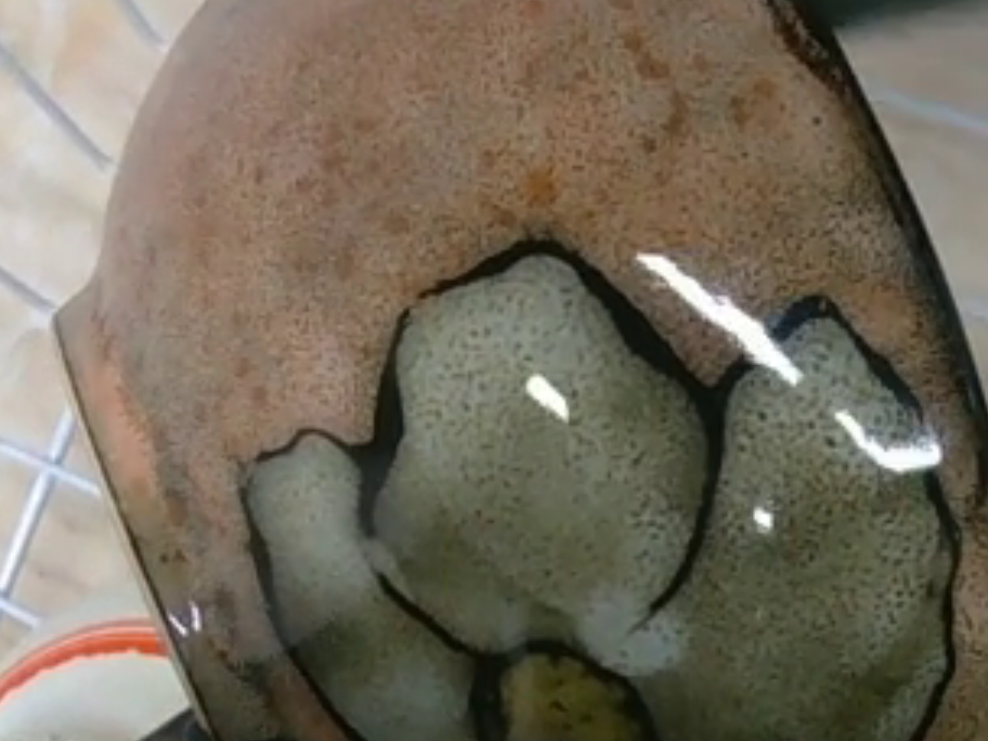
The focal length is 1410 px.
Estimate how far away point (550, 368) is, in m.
0.103
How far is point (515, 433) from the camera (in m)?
0.104
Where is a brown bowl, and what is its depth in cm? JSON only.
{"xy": [524, 388], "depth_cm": 10.3}
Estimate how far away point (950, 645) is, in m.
0.109
